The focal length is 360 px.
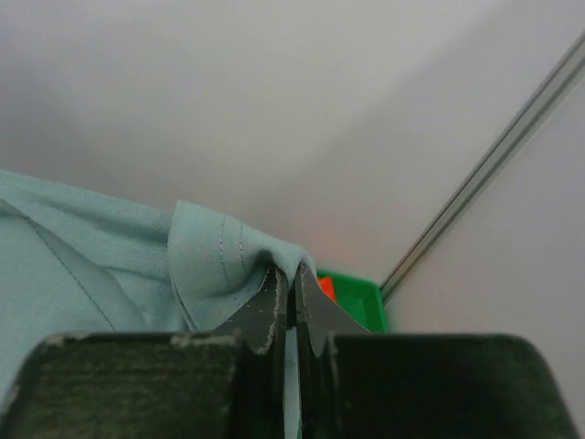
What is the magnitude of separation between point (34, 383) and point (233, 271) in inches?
4.19

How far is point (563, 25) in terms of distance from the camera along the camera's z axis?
19.57 inches

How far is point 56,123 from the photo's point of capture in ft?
2.232

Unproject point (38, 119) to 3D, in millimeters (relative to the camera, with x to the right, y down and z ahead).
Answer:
(-493, -199, 678)

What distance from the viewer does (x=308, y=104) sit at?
1.987ft

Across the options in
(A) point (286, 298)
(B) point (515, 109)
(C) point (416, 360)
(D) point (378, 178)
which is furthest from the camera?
(D) point (378, 178)

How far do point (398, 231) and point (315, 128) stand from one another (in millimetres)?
291

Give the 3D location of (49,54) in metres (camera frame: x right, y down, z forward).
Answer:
(-0.415, -0.284, 0.595)

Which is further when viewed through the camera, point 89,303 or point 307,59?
point 307,59

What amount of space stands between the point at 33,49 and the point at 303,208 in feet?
1.794

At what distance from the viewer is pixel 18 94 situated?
25.58 inches

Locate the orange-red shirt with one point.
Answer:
[325, 286]

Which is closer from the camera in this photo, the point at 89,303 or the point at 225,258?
the point at 225,258

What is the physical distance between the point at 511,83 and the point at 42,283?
0.643m

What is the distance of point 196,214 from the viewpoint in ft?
0.472

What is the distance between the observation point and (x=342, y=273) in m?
0.861

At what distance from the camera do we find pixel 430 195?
0.695 meters

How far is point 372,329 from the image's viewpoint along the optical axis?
82.4cm
